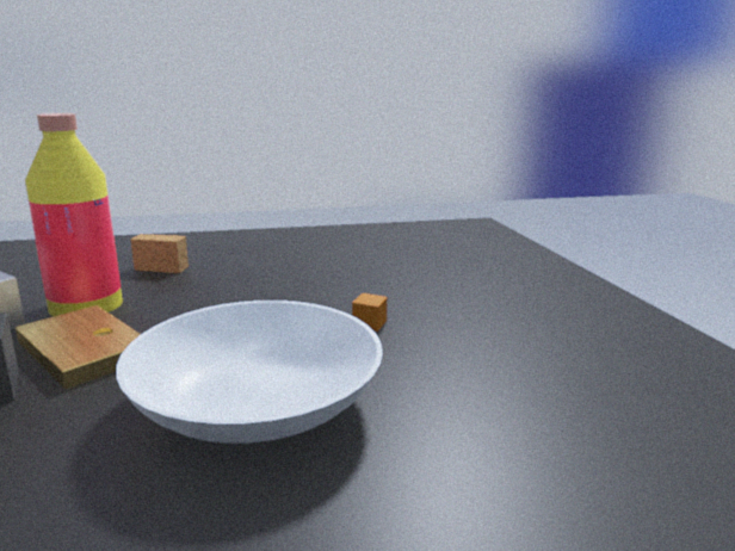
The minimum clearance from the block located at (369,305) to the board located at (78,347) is 164 millimeters.
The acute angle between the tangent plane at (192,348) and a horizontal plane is 43°.
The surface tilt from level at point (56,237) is 90°.
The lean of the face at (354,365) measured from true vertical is 46°.
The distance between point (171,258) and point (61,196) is 163 millimeters.
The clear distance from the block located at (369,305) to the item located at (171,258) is 234 millimeters.
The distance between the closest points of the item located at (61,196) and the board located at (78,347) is 10 millimeters.
